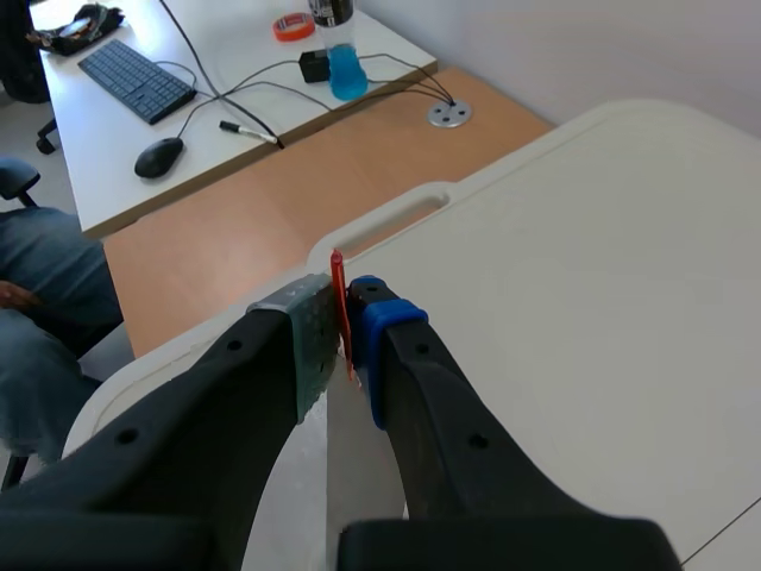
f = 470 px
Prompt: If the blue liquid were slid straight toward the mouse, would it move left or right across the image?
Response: left

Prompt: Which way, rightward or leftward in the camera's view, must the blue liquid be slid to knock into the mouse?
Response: leftward

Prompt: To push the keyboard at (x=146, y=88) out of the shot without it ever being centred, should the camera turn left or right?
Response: right

